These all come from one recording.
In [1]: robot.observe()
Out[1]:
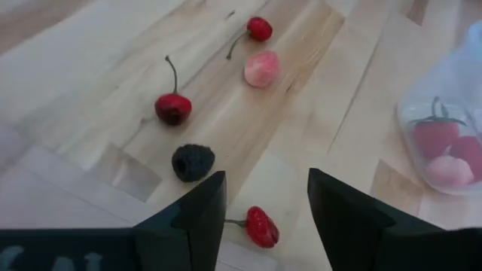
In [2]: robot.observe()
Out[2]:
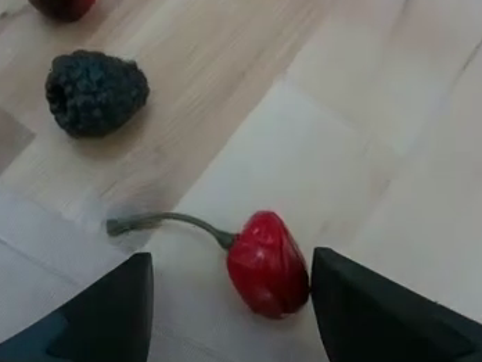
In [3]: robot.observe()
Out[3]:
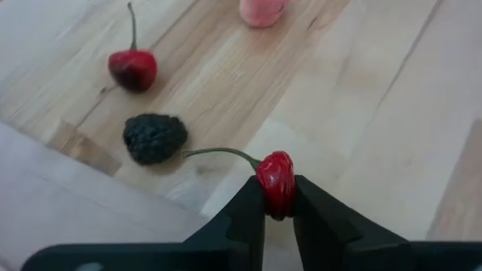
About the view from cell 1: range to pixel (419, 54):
287 mm
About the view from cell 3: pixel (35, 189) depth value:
123 mm
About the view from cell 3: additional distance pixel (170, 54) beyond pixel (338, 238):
92 mm
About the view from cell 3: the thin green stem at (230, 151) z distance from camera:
129 mm
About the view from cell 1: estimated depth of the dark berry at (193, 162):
143 mm
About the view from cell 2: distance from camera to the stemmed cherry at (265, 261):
105 mm
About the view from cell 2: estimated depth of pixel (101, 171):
120 mm
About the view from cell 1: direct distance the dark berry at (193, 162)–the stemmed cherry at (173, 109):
38 mm
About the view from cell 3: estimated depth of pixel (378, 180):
121 mm
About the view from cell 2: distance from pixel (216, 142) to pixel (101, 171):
33 mm
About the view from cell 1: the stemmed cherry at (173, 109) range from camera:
156 mm
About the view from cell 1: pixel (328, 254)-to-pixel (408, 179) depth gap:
119 mm
